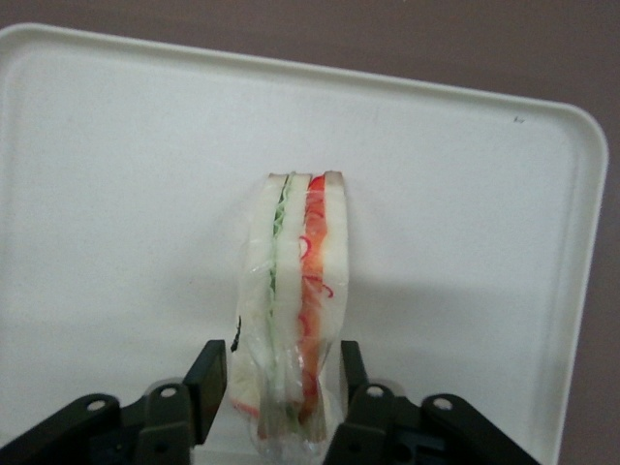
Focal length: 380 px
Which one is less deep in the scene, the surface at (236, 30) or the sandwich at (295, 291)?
The sandwich at (295, 291)
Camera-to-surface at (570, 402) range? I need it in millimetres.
Roughly 247 mm
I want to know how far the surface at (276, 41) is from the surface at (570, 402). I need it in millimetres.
Roughly 299 mm
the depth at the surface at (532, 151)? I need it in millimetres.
Roughly 237 mm
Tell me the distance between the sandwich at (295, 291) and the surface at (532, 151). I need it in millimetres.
Roughly 182 mm
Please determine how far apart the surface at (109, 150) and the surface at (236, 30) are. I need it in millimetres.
Roughly 105 mm
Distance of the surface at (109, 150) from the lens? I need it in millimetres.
Roughly 223 mm
